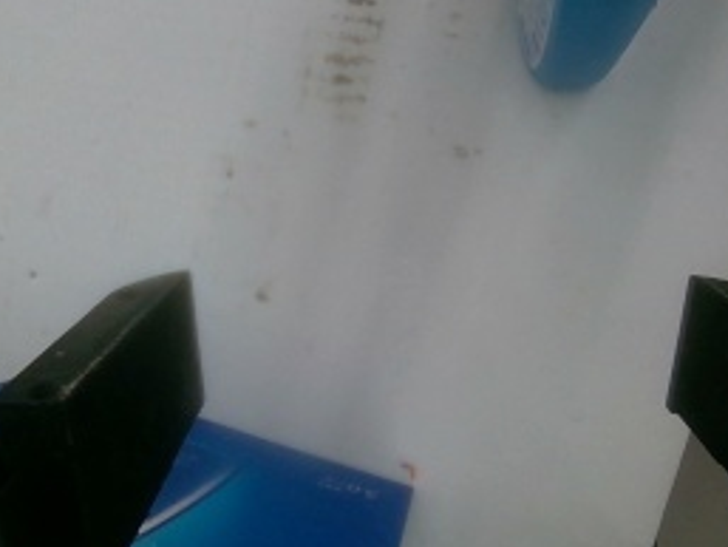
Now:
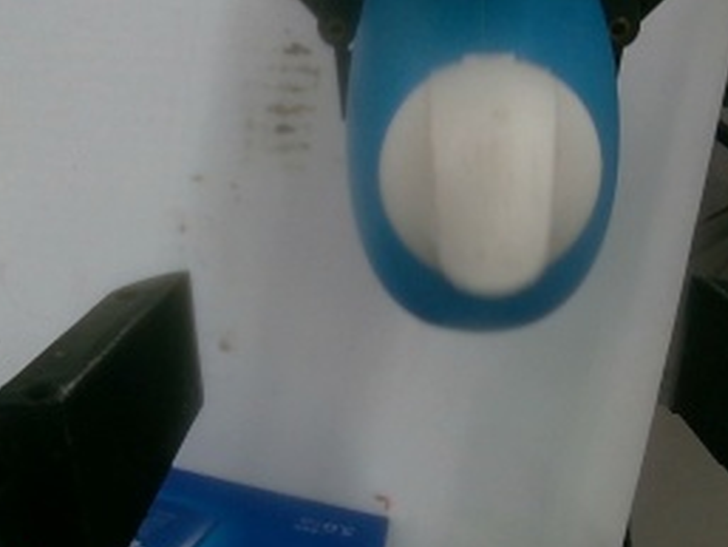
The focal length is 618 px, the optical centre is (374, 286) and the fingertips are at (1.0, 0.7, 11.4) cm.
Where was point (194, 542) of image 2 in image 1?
[213, 486]
